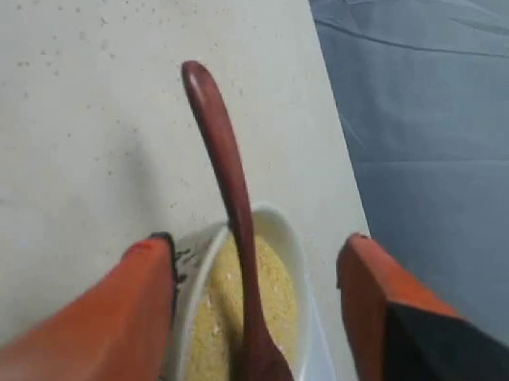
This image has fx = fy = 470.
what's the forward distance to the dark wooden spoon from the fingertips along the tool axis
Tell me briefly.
It's 5.2 cm.

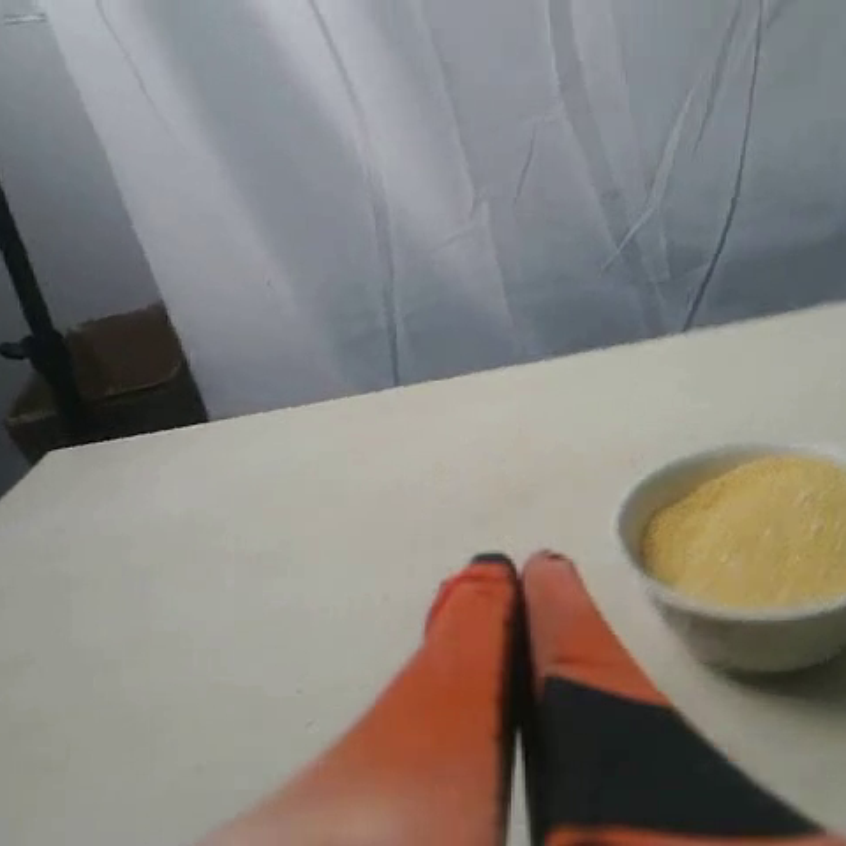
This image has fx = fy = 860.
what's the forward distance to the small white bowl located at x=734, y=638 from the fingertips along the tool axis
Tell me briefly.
It's 18.5 cm.

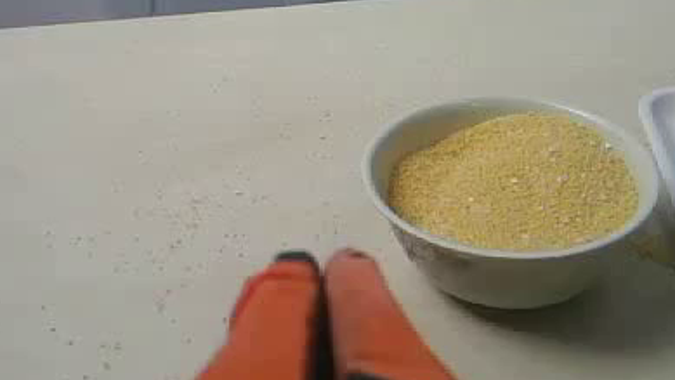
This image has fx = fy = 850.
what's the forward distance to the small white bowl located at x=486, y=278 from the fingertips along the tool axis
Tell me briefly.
It's 19.5 cm.

